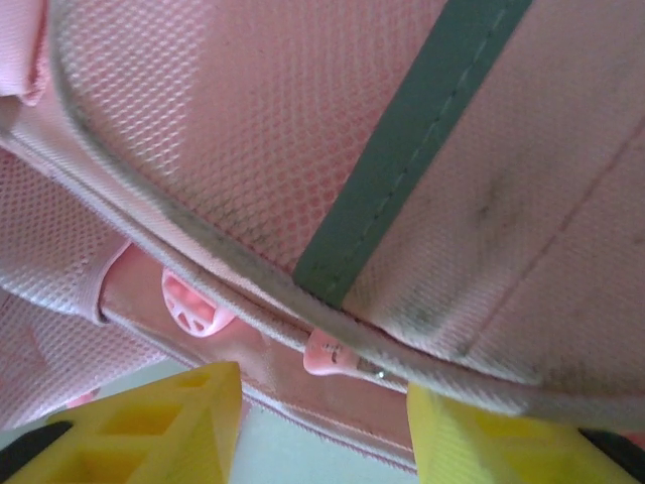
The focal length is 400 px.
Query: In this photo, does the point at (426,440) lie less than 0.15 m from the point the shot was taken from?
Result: Yes.
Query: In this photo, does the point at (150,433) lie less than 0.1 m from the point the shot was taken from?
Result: Yes.
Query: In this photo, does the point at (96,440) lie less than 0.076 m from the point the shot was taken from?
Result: Yes.
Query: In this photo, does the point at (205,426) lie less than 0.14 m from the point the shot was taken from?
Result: Yes.
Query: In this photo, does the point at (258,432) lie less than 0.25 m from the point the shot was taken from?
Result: Yes.
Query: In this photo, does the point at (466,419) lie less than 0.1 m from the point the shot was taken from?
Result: Yes.
